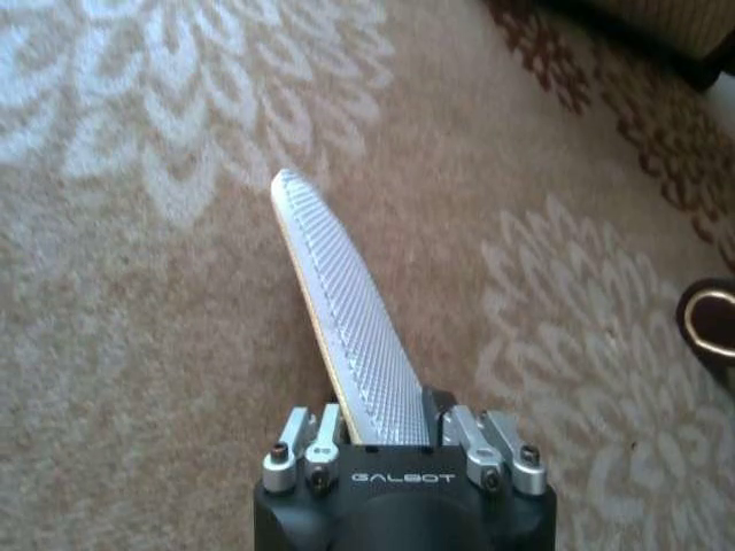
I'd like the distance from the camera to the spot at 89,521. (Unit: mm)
152

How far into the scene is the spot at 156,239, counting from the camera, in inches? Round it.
8

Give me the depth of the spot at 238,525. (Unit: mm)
173

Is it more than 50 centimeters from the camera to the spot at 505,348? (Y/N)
N

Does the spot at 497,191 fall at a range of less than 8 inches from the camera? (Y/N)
N

